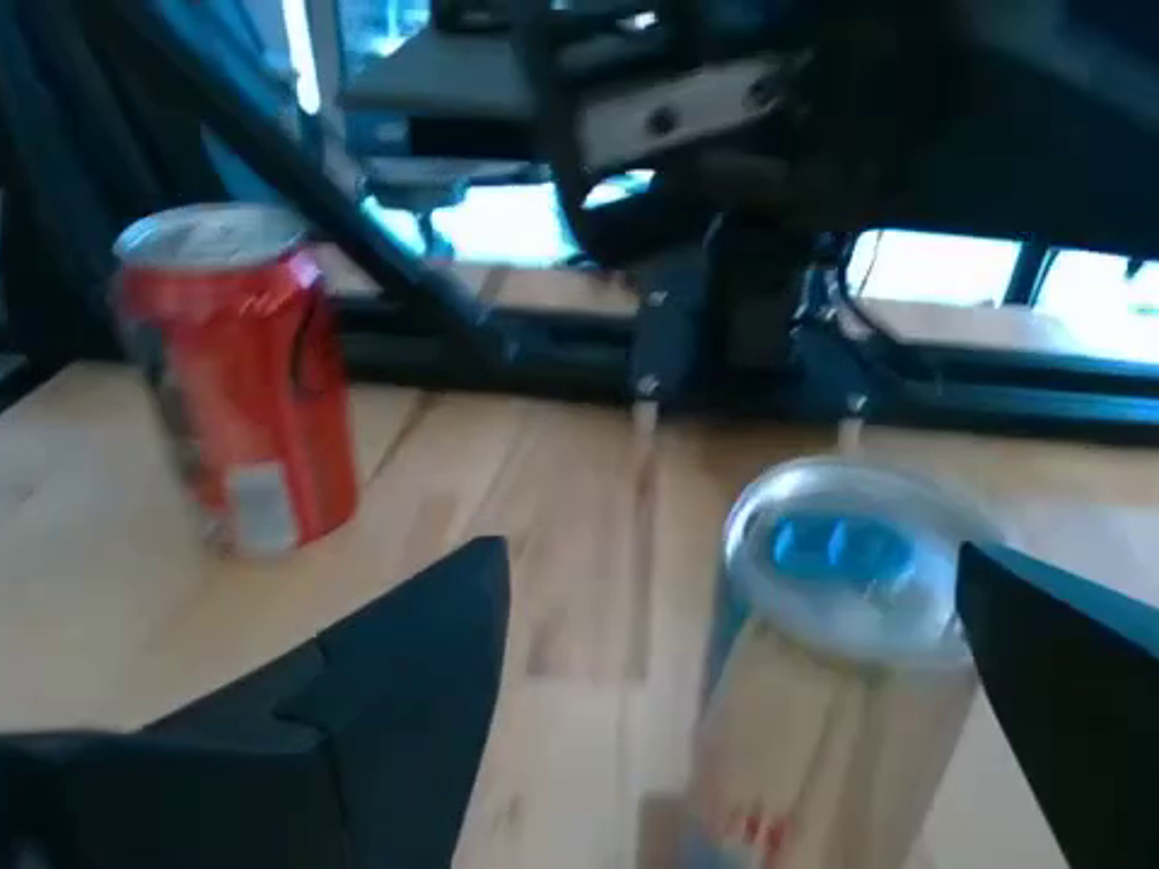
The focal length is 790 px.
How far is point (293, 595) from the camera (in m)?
0.293
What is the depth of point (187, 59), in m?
0.332
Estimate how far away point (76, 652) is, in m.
0.263
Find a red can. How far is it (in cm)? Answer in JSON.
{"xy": [225, 322], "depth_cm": 24.8}
